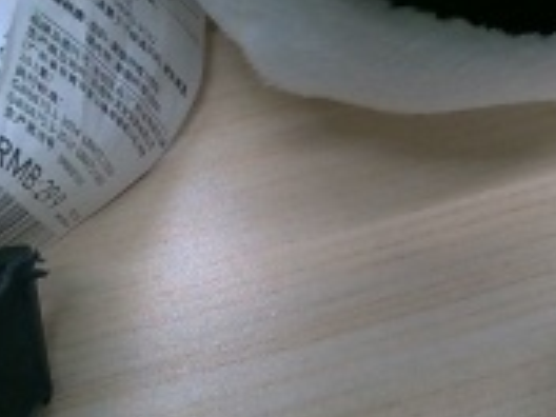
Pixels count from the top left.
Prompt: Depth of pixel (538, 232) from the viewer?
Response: Looks like 10.8 centimeters.

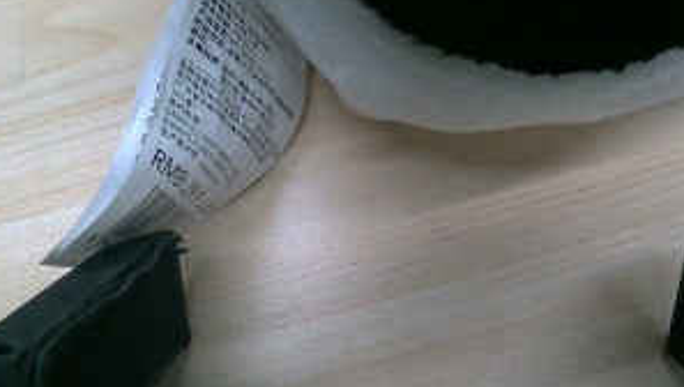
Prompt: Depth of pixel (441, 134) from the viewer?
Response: Looks like 11.9 centimeters.

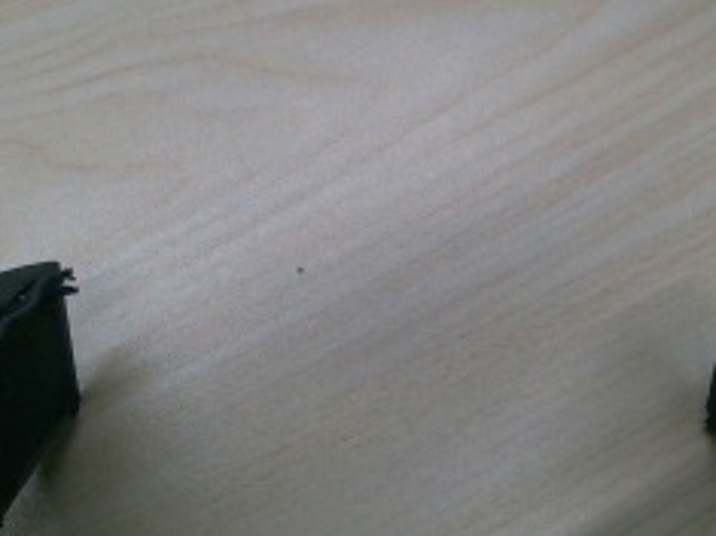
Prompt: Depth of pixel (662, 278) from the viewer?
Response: Looks like 10.8 centimeters.

